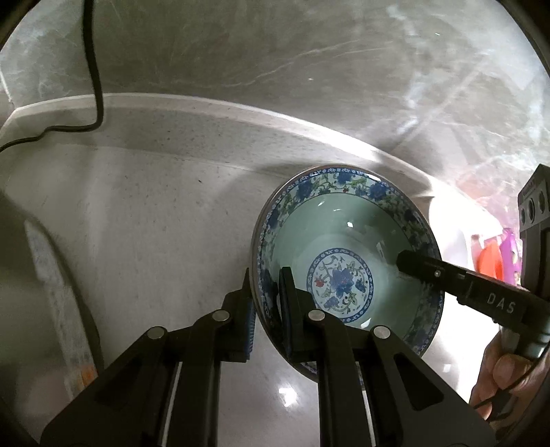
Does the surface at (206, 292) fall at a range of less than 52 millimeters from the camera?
no

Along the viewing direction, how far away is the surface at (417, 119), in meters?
0.134 meters

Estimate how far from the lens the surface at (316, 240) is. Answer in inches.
5.6 inches

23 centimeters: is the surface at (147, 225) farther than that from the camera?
no

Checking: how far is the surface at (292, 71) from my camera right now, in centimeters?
11.7 centimeters

